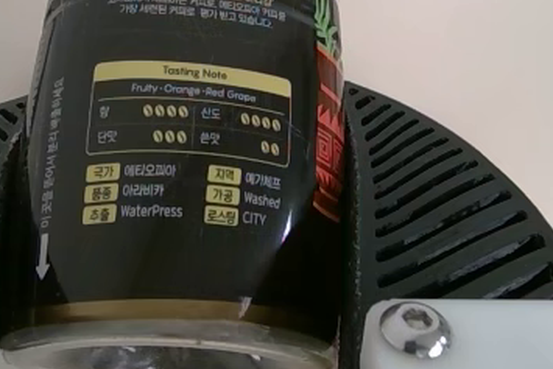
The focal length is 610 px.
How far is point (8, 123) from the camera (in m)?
0.108
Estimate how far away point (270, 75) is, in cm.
9.8
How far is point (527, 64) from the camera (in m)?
0.255
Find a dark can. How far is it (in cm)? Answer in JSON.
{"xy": [172, 253], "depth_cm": 8.5}
